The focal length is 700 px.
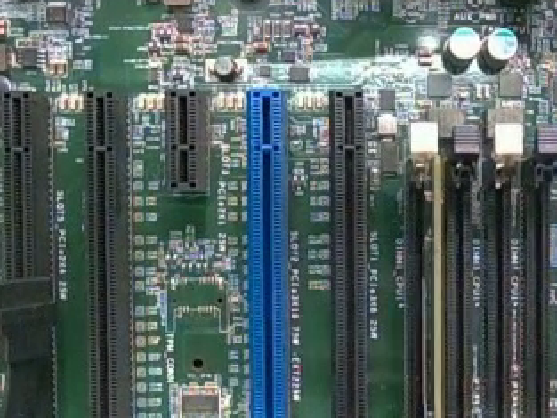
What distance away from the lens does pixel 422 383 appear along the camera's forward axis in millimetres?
178

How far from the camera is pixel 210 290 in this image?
0.618 ft

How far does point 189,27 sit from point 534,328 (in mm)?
121

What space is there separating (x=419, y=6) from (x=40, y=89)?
10.2 centimetres

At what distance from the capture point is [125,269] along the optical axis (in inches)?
7.42

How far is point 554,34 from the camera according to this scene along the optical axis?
7.09 inches

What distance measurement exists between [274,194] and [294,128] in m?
0.020

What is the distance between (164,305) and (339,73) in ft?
0.250

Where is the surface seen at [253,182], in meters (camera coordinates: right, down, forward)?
(-0.006, -0.007, 0.178)

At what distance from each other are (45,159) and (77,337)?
47 mm

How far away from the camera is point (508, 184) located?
0.574 ft

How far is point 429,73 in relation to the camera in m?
0.183

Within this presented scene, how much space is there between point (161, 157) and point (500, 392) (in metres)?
0.108

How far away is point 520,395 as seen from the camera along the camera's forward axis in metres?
0.176

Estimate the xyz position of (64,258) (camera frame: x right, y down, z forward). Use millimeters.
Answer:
(-55, 13, 193)

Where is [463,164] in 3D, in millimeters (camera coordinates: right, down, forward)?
(45, -11, 168)

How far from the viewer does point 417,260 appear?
18.0cm

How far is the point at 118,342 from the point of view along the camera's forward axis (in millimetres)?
185
